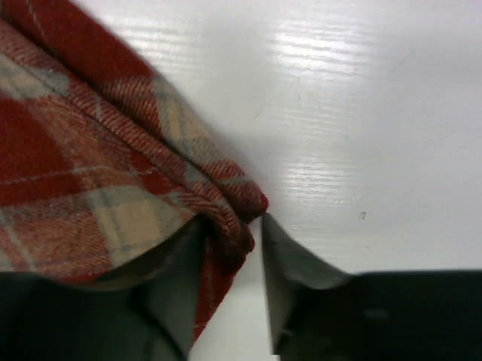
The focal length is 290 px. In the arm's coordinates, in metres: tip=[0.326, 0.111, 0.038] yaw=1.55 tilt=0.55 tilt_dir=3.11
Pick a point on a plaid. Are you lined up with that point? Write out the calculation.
Plaid: at (83, 150)
Spot straight below the gripper: (231, 218)
Error right in the image ≈ -0.070 m
Error up in the image ≈ 0.036 m
Image right, in the arm's axes = (cos(yaw), sin(yaw)) = (cos(1.55), sin(1.55)) = (0.021, 1.000)
Image up, in the arm's axes = (-sin(yaw), cos(yaw)) = (-1.000, 0.021)
Move = error right × image right + error up × image up = -0.070 × (0.021, 1.000) + 0.036 × (-1.000, 0.021) = (-0.037, -0.069) m
New position = tip + move = (0.326, 0.111) + (-0.037, -0.069) = (0.289, 0.042) m
Distance to move = √((-0.037)² + (-0.069)²) = 0.078 m
Lined up (within 0.02 m)? 0.078 ≥ 0.02, so no
